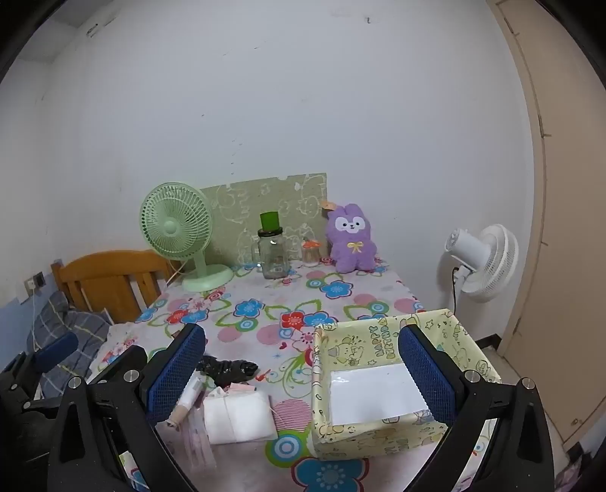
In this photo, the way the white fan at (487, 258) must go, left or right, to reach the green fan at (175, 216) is left.
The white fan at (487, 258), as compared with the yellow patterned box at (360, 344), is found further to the right in the image.
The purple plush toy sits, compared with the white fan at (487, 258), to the left in the photo.
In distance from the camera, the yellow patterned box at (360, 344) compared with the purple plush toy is closer.
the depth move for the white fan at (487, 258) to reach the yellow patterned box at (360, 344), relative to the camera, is closer
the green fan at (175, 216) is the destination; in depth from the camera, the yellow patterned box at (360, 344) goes farther
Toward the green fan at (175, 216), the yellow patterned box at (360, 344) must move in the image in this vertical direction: up.
